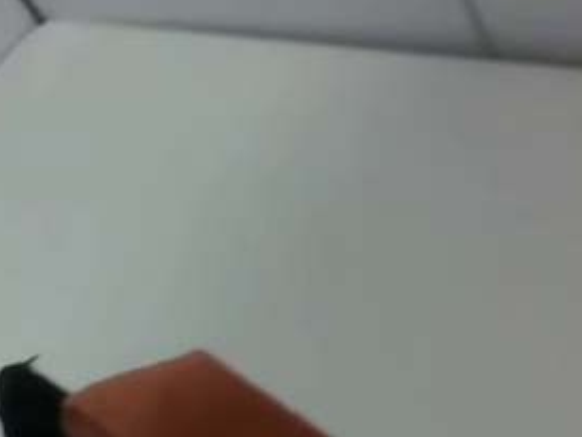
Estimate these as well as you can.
Q: Determine whether the spot at (493, 41) is located at a distance greater than 0.26 m from the camera.
A: yes
Q: Determine whether the spot at (485, 229) is located at a distance greater than 0.34 m from the camera.
A: yes
Q: Determine whether the spot at (156, 54) is located at a distance greater than 2 m from the camera.
A: no
Q: Determine whether the spot at (143, 254) is located at a distance greater than 0.5 m from the camera.
A: yes
Q: Determine whether the spot at (480, 267) is located at a distance greater than 0.2 m from the camera.
A: yes
Q: Determine whether the spot at (280, 169) is located at a distance greater than 0.42 m from the camera.
A: yes
Q: What distance separates the spot at (73, 301) from the camera? Answer in meters. A rough figure will do.
A: Around 0.67 m.
Q: Calculate the distance from the spot at (143, 254) to the spot at (156, 54). Answer in meters. A rough figure will do.
A: The distance is about 0.19 m.
